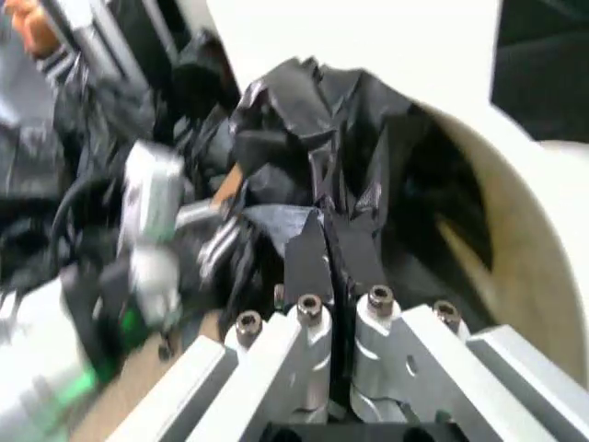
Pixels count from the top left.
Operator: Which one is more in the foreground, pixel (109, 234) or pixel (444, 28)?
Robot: pixel (444, 28)
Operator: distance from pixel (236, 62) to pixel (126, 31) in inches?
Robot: about 17.9 in
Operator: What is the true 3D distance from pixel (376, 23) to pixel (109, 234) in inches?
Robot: about 27.3 in
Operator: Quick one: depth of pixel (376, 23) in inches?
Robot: about 19.1 in
